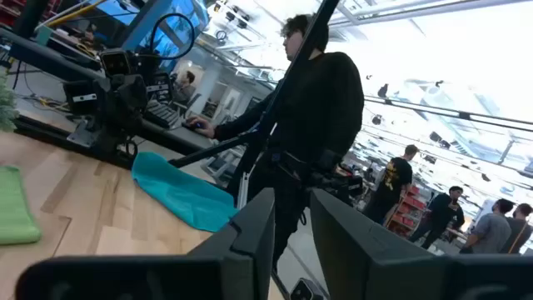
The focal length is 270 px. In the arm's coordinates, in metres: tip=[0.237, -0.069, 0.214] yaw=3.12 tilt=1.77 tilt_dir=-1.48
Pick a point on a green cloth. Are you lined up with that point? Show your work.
Green cloth: at (19, 229)
Going straight down, the gripper lands: below the image
Gap right in the image ≈ -0.198 m
Gap up in the image ≈ 0.158 m
Image right, in the arm's axes = (cos(yaw), sin(yaw)) = (cos(3.12), sin(3.12)) = (-1.000, 0.022)
Image up, in the arm's axes = (-sin(yaw), cos(yaw)) = (-0.022, -1.000)
Move = gap right · image right + gap up · image up = -0.198 · (-1.000, 0.022) + 0.158 · (-0.022, -1.000) = (0.195, -0.162) m
New position = tip + move = (0.237, -0.069) + (0.195, -0.162) = (0.432, -0.231) m
Distance to move = √(0.195² + (-0.162)²) = 0.254 m
Lined up (within 0.02 m)? 0.254 ≥ 0.02, so no
